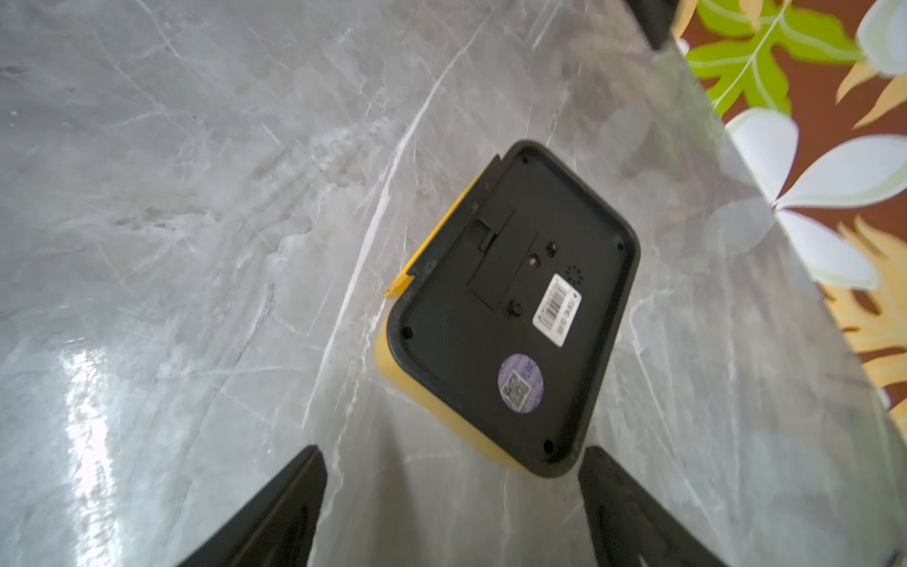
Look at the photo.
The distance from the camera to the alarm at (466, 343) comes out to 13.8 centimeters.
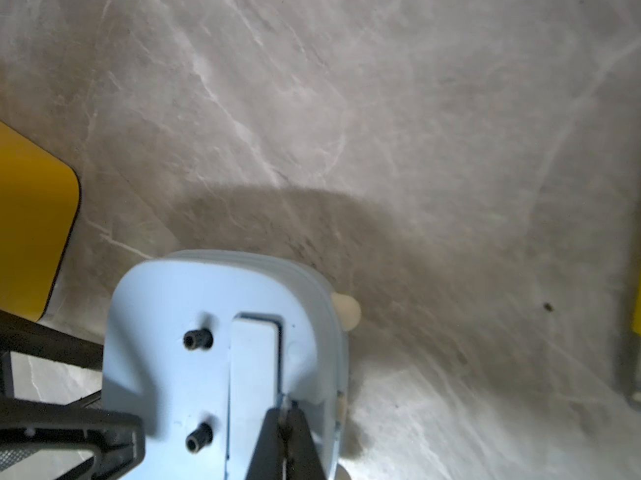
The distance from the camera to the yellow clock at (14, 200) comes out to 16.5 centimeters.
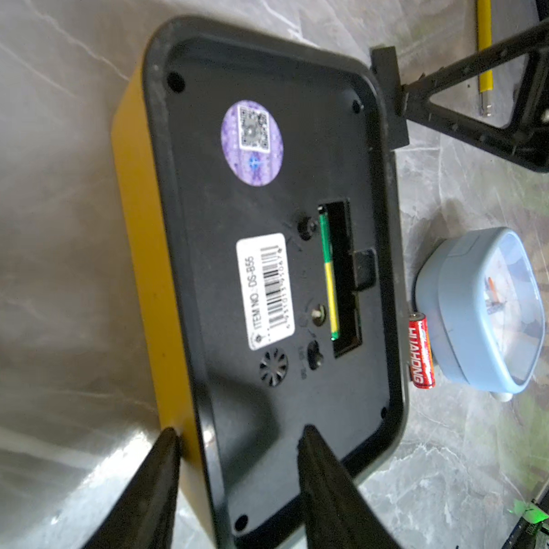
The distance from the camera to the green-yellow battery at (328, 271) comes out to 11.5 centimeters.
